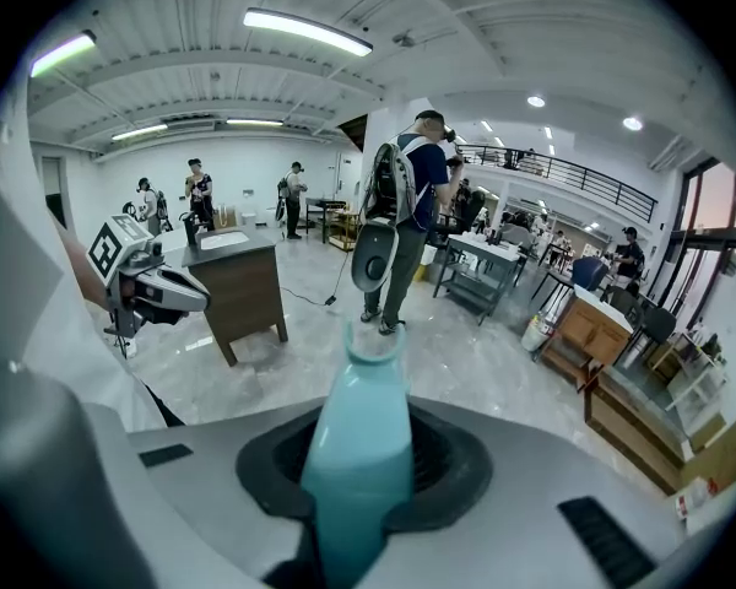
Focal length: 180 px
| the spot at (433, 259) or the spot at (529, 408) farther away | The spot at (433, 259) |
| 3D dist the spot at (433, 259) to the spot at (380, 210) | 1.683m |
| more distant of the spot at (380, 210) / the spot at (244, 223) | The spot at (244, 223) |
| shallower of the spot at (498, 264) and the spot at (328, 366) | The spot at (328, 366) |
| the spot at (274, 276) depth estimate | 1.046m |
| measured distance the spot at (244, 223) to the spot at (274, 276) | 4.396m |
